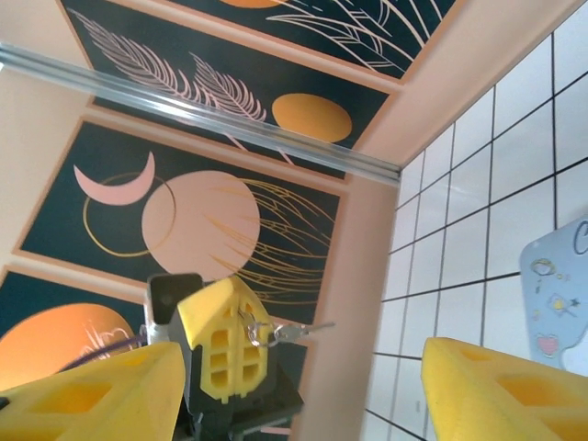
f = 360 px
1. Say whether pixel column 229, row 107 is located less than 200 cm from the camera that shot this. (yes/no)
Yes.
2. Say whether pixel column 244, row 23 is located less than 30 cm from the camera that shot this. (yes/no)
No.
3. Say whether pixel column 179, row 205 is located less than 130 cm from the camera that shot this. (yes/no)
Yes.
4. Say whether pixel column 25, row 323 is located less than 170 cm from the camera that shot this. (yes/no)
Yes.
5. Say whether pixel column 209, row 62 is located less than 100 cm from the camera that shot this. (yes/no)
Yes.
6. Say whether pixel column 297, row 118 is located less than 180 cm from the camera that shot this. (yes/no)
Yes.
